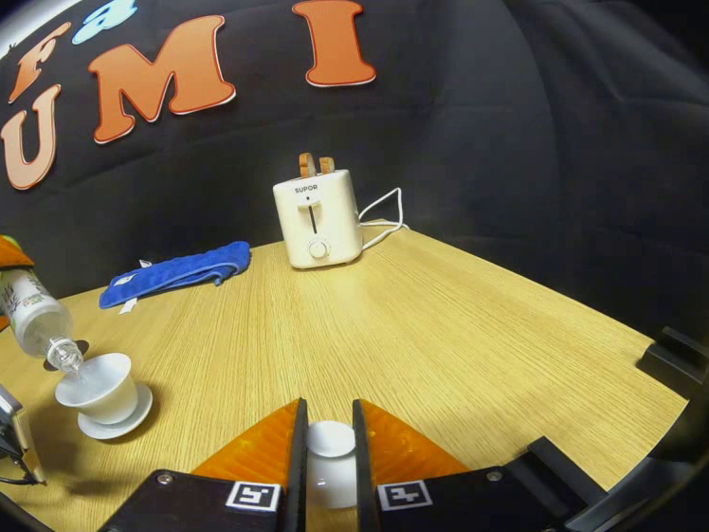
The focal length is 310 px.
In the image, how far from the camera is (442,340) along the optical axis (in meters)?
0.258

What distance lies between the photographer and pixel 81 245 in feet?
1.799

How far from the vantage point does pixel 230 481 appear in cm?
6.3

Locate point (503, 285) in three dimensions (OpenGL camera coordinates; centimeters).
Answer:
(18.0, -2.6, -33.3)

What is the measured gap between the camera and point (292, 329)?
0.324 m

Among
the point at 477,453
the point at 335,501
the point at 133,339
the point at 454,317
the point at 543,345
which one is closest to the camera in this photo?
the point at 335,501

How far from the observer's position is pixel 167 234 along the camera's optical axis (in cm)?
63.5

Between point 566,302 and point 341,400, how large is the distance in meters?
0.255

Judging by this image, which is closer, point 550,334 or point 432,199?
point 550,334

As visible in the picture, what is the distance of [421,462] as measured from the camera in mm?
85

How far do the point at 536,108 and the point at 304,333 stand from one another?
2.321 feet

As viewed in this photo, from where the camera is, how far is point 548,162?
0.546 m

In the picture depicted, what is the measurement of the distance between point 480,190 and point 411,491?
717 millimetres

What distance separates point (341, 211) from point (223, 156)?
1.143 ft

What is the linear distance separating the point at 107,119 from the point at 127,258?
41.4 cm

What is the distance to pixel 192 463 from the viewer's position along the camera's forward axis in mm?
140

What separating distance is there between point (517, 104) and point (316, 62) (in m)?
0.472

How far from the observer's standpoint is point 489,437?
143mm

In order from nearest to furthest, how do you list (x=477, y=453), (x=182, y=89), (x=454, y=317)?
1. (x=477, y=453)
2. (x=454, y=317)
3. (x=182, y=89)

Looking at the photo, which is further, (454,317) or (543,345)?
(454,317)

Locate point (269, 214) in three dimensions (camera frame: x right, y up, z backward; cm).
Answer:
(-19.9, 13.9, -69.3)

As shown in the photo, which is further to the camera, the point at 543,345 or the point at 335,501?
the point at 543,345

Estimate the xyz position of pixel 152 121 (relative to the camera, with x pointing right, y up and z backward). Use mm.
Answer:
(-452, 385, -506)
